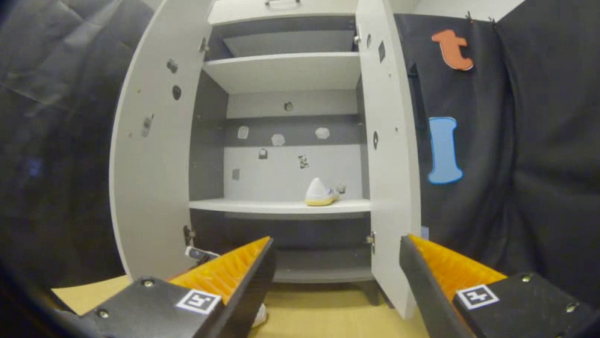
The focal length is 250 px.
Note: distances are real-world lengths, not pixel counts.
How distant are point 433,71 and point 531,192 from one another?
80.2 centimetres

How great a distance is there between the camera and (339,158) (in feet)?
2.730

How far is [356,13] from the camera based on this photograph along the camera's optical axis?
1.837 feet

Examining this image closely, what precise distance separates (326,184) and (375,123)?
416 millimetres

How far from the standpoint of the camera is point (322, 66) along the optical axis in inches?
26.46

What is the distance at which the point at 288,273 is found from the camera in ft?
1.780

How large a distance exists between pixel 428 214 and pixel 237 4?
115.3 centimetres

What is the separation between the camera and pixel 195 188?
0.647 m

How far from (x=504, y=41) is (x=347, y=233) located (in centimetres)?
134.8

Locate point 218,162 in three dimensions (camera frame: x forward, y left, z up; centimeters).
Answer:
(82.1, 29.3, 1.9)

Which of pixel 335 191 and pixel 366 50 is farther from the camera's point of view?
pixel 335 191

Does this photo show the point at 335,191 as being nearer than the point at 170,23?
No

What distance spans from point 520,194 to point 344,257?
90.5 cm

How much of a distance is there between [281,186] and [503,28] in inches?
57.26

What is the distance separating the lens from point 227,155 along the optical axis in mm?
873

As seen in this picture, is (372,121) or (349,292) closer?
(372,121)

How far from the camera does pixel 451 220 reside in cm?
85.0

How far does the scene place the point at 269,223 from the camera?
2.789ft

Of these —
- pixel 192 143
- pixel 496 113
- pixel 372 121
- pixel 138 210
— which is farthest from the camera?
pixel 496 113

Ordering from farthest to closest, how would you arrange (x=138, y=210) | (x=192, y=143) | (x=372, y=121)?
(x=192, y=143) > (x=372, y=121) > (x=138, y=210)

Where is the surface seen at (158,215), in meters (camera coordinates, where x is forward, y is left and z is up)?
(0.434, 0.300, -0.119)

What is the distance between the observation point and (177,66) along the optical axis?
1.584ft

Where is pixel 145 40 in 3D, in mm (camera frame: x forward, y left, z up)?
(333, 323, 266)
